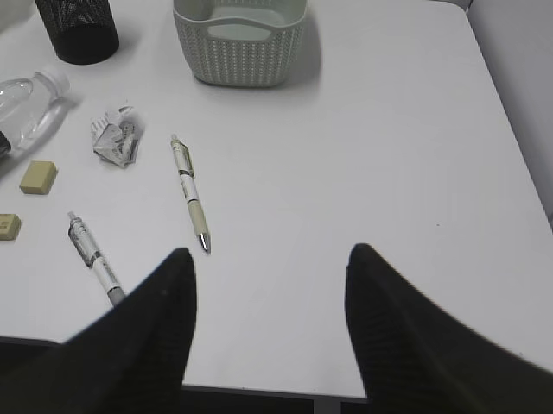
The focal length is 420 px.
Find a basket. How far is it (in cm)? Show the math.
Pixel: (237, 42)
Edge pixels: (181, 43), (300, 43)
Apparent span = 300 − 181 = 119 px
Real span ≈ 13.1 cm
Depth = focal length × real span / apparent span = 420 × 13.1 / 119 = 46.2 cm
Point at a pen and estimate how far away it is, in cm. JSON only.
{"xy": [181, 153], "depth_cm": 43.6}
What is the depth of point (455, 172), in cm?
45.3
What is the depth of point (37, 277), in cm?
35.7
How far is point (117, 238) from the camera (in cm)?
38.3
